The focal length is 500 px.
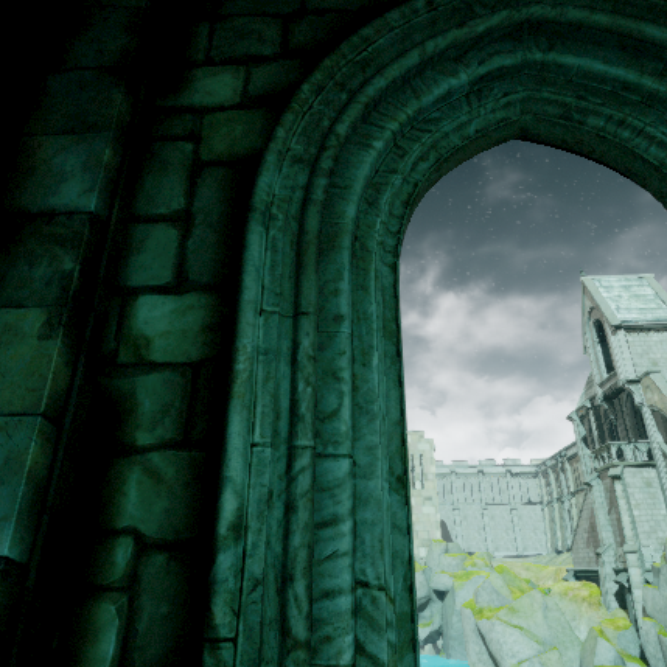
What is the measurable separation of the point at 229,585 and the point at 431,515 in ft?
183

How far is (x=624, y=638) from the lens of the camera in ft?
88.5

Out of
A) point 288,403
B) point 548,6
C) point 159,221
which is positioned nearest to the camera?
point 288,403

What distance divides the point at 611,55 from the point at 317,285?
5.73 ft

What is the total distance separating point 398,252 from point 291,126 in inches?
24.9

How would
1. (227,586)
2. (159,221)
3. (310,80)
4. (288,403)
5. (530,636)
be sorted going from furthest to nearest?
(530,636) → (310,80) → (159,221) → (288,403) → (227,586)

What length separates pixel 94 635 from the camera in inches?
48.2

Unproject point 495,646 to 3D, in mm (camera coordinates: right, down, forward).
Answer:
(9725, 18836, 29505)

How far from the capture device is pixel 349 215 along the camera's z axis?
1.93 metres

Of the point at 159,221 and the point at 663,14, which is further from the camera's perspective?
the point at 663,14

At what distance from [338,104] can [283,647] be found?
1.88m

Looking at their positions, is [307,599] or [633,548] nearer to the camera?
[307,599]

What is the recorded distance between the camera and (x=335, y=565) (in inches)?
54.9

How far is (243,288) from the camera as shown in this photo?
62.3 inches

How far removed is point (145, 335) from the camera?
1.58 meters

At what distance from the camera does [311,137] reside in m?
1.94

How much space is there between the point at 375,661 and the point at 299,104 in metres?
1.90

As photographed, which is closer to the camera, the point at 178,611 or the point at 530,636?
the point at 178,611

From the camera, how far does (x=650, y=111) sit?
85.6 inches

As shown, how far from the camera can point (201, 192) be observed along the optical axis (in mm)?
1827

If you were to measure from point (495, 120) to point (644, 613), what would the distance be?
35.1 m

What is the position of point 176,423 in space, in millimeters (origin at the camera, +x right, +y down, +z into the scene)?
(-458, 263, 1447)

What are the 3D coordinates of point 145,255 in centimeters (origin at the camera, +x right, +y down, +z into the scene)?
(-64, -27, 171)
